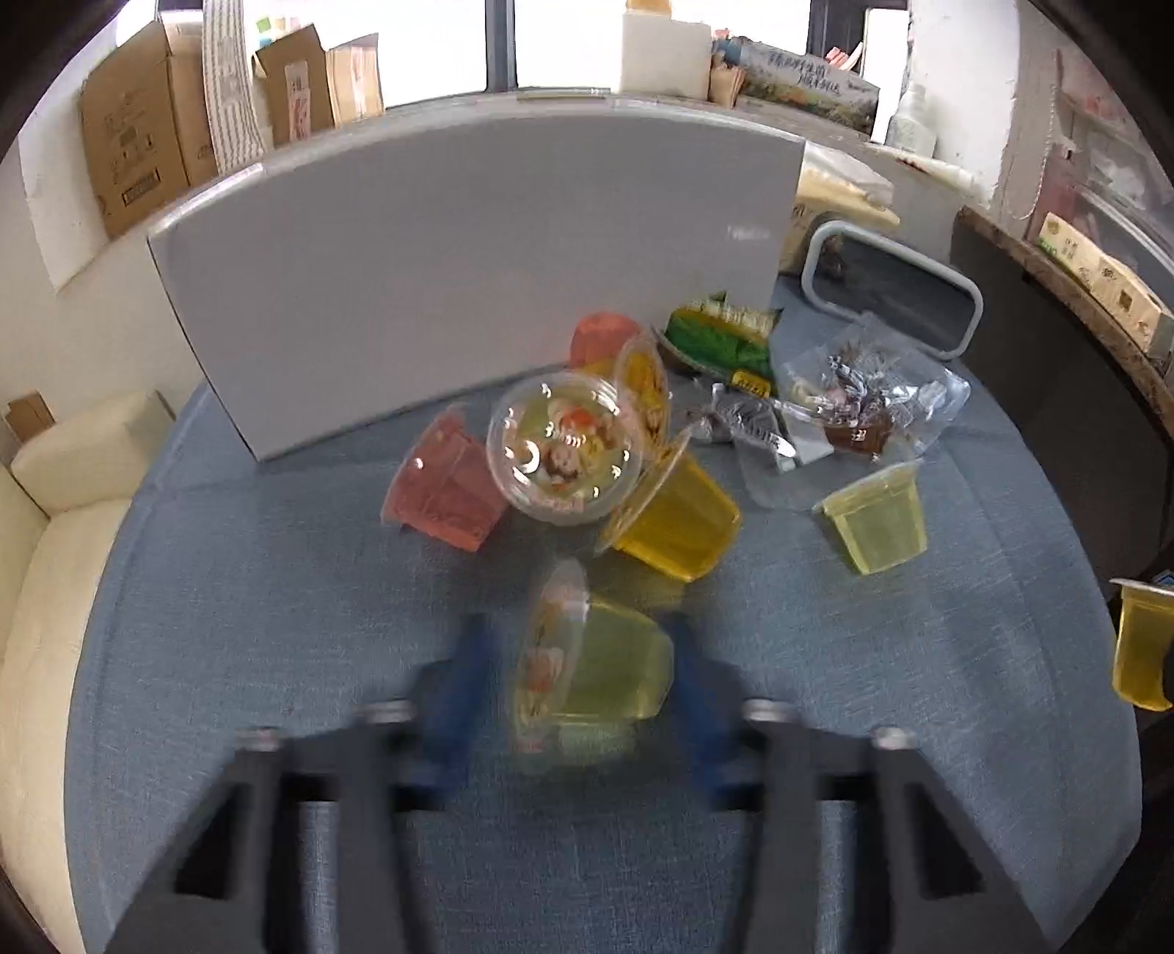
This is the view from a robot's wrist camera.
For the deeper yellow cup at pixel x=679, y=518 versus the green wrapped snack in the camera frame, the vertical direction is down.
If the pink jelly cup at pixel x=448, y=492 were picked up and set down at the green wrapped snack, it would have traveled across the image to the right.
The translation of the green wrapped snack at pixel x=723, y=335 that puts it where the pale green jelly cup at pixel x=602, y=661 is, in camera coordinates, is 2.3 inches left, 4.4 inches down and 3.4 inches back.
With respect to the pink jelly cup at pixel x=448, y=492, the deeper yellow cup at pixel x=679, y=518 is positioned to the right in the frame.
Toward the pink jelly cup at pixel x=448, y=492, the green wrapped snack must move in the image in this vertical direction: down.
